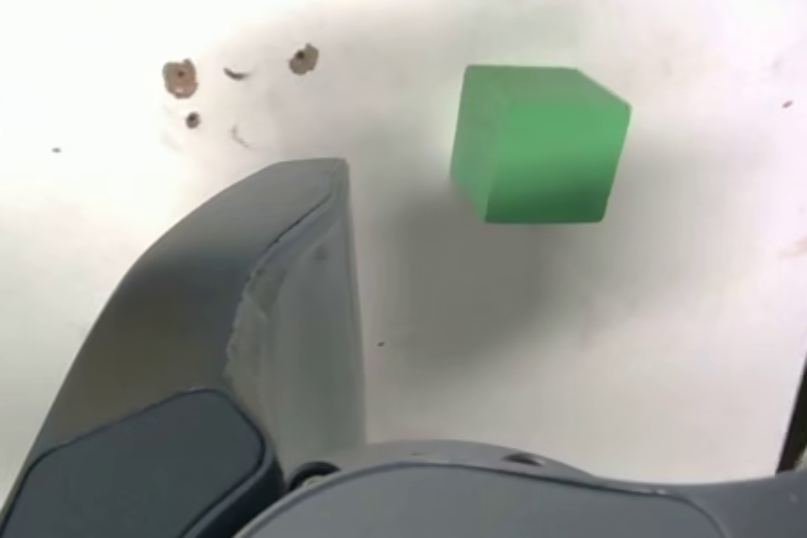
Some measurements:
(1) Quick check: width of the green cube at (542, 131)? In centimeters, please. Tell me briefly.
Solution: About 5.3 cm, judging by the image.
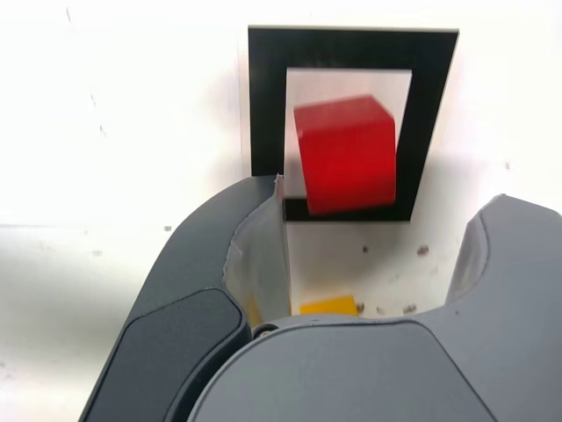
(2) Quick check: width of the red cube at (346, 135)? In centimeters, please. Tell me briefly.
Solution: About 4.0 cm, judging by the image.
